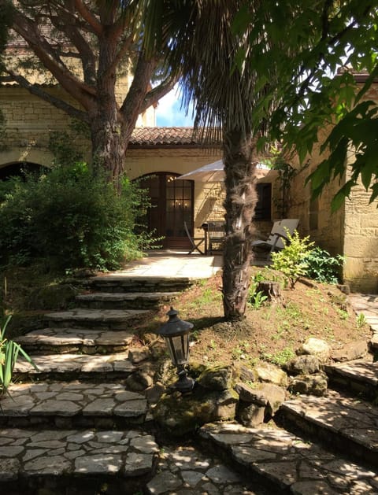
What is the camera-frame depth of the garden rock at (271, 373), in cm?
375.2
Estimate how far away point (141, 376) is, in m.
3.94
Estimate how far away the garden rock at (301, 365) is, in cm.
382.4
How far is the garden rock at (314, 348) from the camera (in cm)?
406.2
